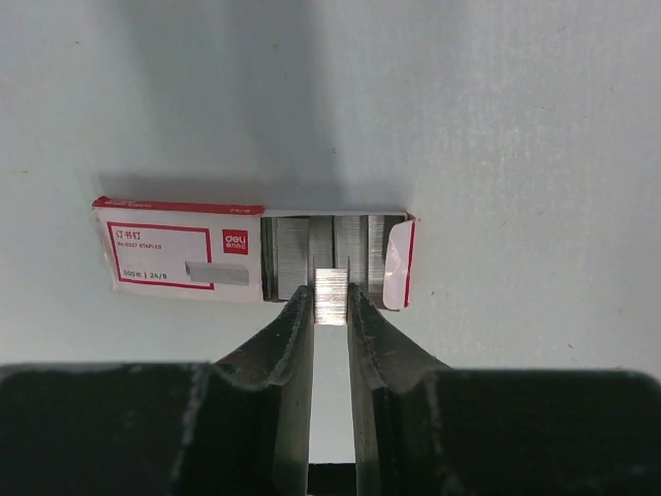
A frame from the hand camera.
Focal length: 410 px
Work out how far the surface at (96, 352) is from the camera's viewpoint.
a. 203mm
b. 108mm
a.
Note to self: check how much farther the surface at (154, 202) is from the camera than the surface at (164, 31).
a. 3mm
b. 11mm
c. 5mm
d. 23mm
d.
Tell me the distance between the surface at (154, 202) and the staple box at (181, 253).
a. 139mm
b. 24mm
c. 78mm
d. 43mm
b.
